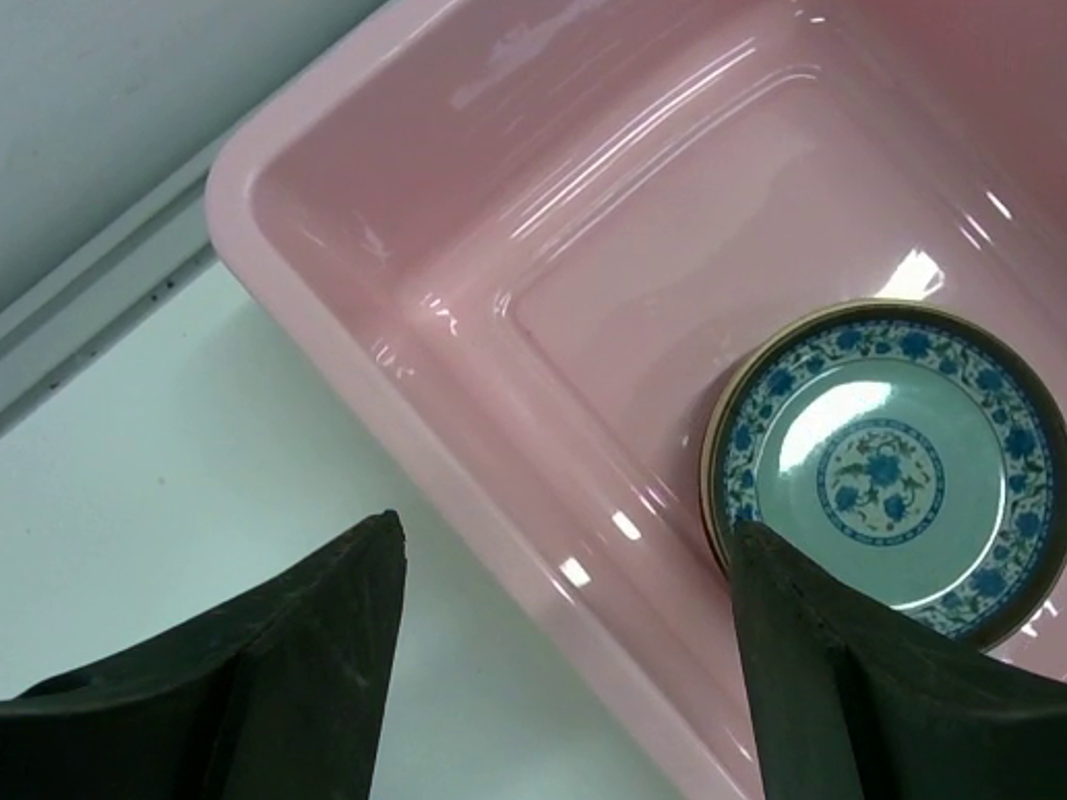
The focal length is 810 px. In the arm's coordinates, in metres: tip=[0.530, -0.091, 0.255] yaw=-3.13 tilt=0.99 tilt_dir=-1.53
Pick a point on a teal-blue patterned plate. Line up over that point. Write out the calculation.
Teal-blue patterned plate: pixel (881, 435)
Spot straight below the gripper: (614, 537)
Gap right in the picture ≈ 0.114 m
Gap up in the picture ≈ 0.041 m
Picture right, in the arm's axes = (cos(yaw), sin(yaw)) = (cos(-3.13), sin(-3.13)) = (-1.000, -0.012)
Picture up, in the arm's axes = (-sin(yaw), cos(yaw)) = (0.012, -1.000)
Move = gap right × picture right + gap up × picture up = 0.114 × (-1.000, -0.012) + 0.041 × (0.012, -1.000) = (-0.114, -0.042) m
New position = tip + move = (0.530, -0.091) + (-0.114, -0.042) = (0.416, -0.133) m
Distance to move = √((-0.114)² + (-0.042)²) = 0.121 m
Lined up before moving (within 0.02 m)? 0.121 ≥ 0.02, so no
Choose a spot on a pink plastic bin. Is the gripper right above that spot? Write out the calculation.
Pink plastic bin: pixel (580, 168)
Spot straight below the gripper: (614, 537)
Gap right in the picture ≈ -0.014 m
Gap up in the picture ≈ 0.174 m
Picture right, in the arm's axes = (cos(yaw), sin(yaw)) = (cos(-3.13), sin(-3.13)) = (-1.000, -0.012)
Picture up, in the arm's axes = (-sin(yaw), cos(yaw)) = (0.012, -1.000)
Move = gap right × picture right + gap up × picture up = -0.014 × (-1.000, -0.012) + 0.174 × (0.012, -1.000) = (0.016, -0.174) m
New position = tip + move = (0.530, -0.091) + (0.016, -0.174) = (0.546, -0.265) m
Distance to move = √(0.016² + (-0.174)²) = 0.175 m
Lined up (within 0.02 m)? 0.175 ≥ 0.02, so no
